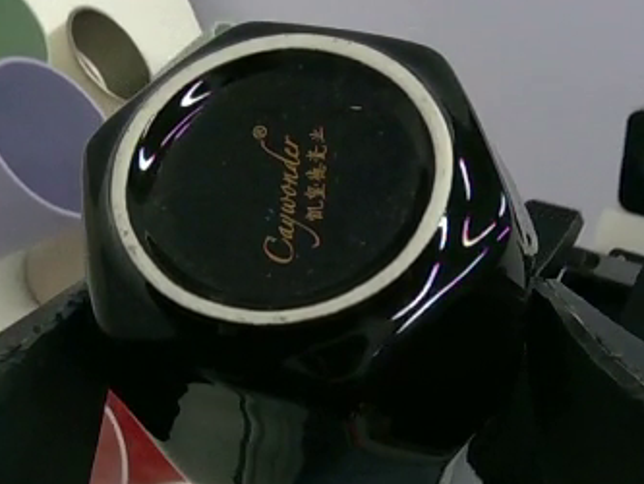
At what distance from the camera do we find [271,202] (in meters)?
0.106

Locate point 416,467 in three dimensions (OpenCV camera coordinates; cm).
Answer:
(1.5, 3.4, 11.6)

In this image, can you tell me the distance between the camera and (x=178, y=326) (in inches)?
4.01

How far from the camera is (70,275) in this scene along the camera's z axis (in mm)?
461

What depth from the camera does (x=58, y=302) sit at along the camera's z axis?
0.439ft

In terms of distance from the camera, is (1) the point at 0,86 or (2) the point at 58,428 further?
(1) the point at 0,86

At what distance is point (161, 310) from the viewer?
0.336ft

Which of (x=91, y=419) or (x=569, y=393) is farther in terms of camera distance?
(x=91, y=419)

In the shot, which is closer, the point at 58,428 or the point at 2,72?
the point at 58,428

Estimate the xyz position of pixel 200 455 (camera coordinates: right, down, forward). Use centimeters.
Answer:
(-1.9, 3.4, 12.2)

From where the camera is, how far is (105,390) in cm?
14.4

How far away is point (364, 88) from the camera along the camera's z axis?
110 mm

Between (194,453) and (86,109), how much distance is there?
1.032 ft

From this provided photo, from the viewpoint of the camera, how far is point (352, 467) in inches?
4.43

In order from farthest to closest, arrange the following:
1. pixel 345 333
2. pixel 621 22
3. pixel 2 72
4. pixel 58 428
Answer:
pixel 621 22, pixel 2 72, pixel 58 428, pixel 345 333

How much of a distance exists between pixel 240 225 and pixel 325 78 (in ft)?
0.084

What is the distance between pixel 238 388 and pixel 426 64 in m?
0.054

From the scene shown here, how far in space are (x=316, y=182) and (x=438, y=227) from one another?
0.018 m

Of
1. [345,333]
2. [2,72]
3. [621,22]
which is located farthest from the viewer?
[621,22]

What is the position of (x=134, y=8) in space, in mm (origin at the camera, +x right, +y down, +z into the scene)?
(-183, -228, 736)

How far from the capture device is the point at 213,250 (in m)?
0.104

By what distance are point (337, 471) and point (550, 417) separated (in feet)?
0.122
